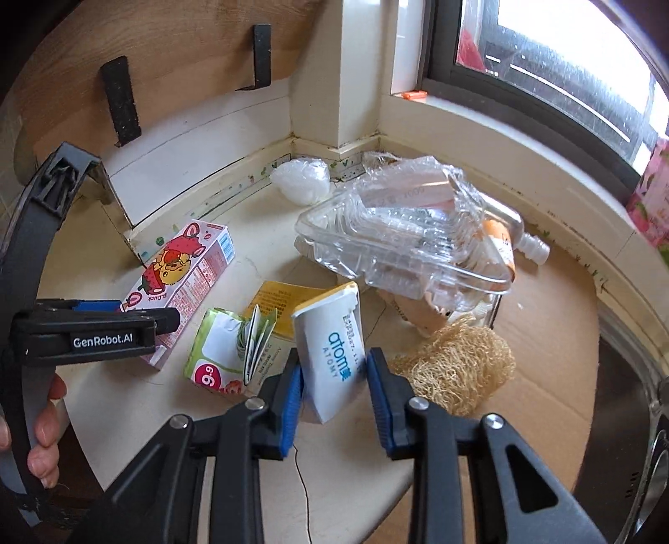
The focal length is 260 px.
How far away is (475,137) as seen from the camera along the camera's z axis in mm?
274

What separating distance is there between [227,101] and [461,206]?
27.8 centimetres

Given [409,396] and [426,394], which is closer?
[409,396]

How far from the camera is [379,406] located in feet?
0.271

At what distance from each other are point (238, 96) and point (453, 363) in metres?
0.346

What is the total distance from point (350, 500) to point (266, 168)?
383 mm

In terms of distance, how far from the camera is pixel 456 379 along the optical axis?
0.435ft

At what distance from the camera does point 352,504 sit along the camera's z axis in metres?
0.121

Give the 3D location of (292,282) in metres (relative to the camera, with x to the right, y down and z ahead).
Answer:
(-0.038, -0.005, 0.226)

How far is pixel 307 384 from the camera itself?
0.103 meters

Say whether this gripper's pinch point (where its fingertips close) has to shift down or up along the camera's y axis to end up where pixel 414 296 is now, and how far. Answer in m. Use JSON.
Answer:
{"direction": "up", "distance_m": 0.031}

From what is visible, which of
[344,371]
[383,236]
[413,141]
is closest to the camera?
[344,371]

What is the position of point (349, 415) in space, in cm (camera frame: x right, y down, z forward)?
(0.9, 8.8, 16.0)

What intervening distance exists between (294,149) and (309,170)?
0.116 m

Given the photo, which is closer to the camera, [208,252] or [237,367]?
[237,367]

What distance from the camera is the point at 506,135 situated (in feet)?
0.799

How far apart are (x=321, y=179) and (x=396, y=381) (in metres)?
0.242

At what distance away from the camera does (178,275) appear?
0.180m

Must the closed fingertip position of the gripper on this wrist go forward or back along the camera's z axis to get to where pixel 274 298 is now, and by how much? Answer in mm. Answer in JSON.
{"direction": "forward", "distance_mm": 67}

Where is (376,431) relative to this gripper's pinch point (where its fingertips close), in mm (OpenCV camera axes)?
(27, 61, 24)

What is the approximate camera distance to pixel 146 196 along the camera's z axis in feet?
0.696

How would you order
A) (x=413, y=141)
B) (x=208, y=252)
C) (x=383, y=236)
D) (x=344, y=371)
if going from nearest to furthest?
(x=344, y=371)
(x=383, y=236)
(x=208, y=252)
(x=413, y=141)

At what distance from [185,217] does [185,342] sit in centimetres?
15.8

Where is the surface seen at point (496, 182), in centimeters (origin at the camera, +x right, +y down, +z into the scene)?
(23.3, -15.2, 29.5)

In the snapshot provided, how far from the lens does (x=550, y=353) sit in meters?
0.175

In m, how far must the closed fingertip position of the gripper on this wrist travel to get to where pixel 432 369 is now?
0.058

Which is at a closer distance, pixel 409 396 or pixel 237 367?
pixel 409 396
